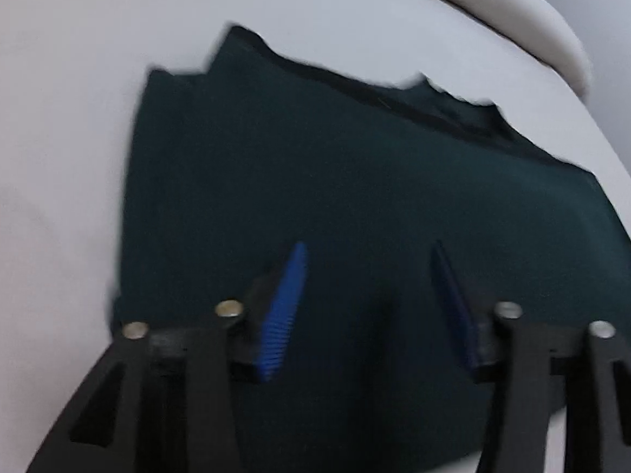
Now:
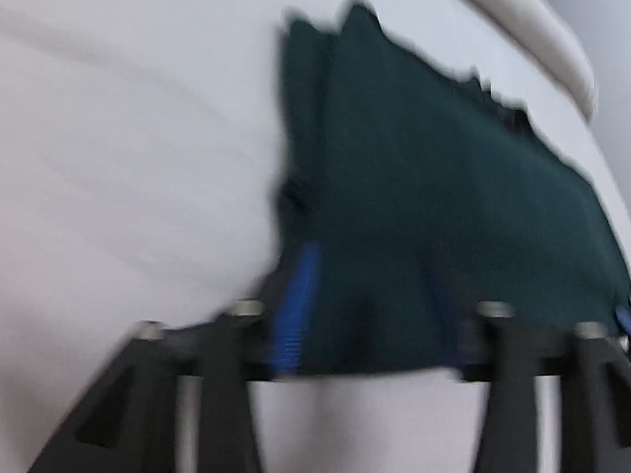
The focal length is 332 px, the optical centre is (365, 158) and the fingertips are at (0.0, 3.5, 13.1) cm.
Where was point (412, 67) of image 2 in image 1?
[318, 94]
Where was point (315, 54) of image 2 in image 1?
[177, 107]
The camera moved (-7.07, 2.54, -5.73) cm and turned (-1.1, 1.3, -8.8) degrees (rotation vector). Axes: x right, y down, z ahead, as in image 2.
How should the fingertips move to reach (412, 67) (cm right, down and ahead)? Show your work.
Same point in image 1: (318, 94)
Lens distortion: small
Without the rotation = (318, 94) rotated by (1.1, -1.3, 8.8) degrees = (321, 80)
Disparity in x = 321 - 412 = -91 px
Pixels from centre = 321 - 365 = -44 px
Depth = (focal length × move right - pixels from centre × move ahead) / disparity = (332 × (-7.07) - (-44) × (-5.73)) / (-91) = (-2347.24 - 252.12) / (-91) = -2599.36 / (-91) = 28.6 cm
Right of the camera ≈ 4.2 cm
Down from the camera ≈ -8.0 cm
From the fingertips = (right, down, depth) - fingertips = (4.2, -8.0, 28.6) - (0.0, 3.5, 13.1) = (4.2, -11.5, 15.5) cm
Between the fingers? no
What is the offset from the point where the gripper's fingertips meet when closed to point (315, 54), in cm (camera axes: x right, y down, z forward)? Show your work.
Same point in image 1: (177, 107)
Lens distortion: too large to triangulate
Depth by eye ≈ 21.2 cm
Right of the camera ≈ -3.3 cm
Down from the camera ≈ -6.9 cm
From the fingertips = (right, down, depth) - fingertips = (-3.3, -6.9, 21.2) - (0.0, 3.5, 13.1) = (-3.3, -10.4, 8.1) cm
Between the fingers? no
